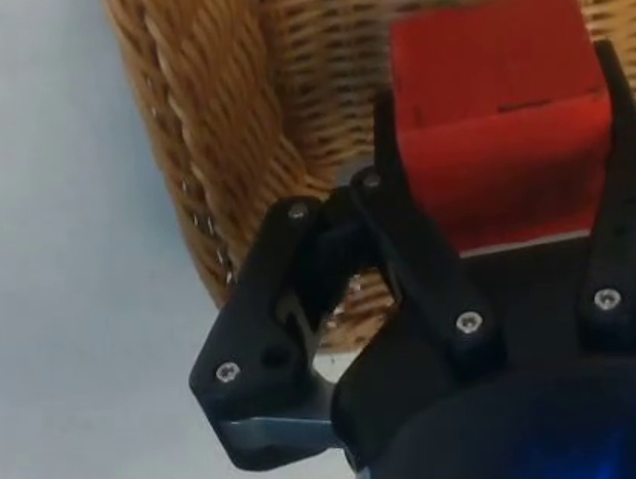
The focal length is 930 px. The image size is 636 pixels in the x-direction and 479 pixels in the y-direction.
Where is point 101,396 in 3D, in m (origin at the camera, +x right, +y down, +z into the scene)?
(-0.094, 0.069, 0.417)

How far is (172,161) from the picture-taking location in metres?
0.257

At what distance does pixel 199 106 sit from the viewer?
0.846 feet

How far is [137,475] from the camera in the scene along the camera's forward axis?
0.455 m

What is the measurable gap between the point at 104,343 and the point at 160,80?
179mm

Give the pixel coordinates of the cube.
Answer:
[500, 112]

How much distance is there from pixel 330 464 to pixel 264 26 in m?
0.242

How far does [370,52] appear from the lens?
301 millimetres

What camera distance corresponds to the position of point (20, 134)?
1.078ft

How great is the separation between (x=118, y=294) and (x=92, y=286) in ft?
0.034

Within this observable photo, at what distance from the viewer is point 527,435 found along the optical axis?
114mm

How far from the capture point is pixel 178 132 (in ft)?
0.836

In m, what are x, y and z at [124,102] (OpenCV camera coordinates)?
(-0.065, -0.046, 0.322)

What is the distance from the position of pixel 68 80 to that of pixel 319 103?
0.083m

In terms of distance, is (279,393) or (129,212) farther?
(129,212)

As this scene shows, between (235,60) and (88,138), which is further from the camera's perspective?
(88,138)

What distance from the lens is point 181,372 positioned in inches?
16.11

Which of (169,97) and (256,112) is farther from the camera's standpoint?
(256,112)
